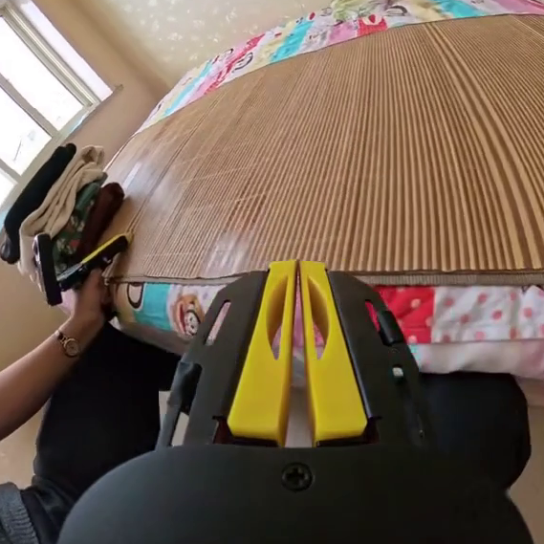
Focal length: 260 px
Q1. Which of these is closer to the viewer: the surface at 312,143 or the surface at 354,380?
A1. Looking at the surface at 312,143 and the surface at 354,380, what sits nearer the lens is the surface at 354,380.

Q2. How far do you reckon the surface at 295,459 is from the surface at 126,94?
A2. The estimated distance from the surface at 126,94 to the surface at 295,459 is 209.0 cm.

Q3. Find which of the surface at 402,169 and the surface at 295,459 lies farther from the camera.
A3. Given the surface at 402,169 and the surface at 295,459, the farther one from the lens is the surface at 402,169.

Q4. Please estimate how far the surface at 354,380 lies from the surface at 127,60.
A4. The vector from the surface at 354,380 to the surface at 127,60 has a length of 221.2 cm.

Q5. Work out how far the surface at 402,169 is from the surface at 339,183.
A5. Between the surface at 402,169 and the surface at 339,183, the distance is 7.1 cm.

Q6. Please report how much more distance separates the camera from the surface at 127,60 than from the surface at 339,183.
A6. Taking the surface at 339,183 as the reference, the surface at 127,60 is farther away by 106.2 cm.

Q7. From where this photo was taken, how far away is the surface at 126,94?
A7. Judging by eye, the surface at 126,94 is 141.4 cm from the camera.

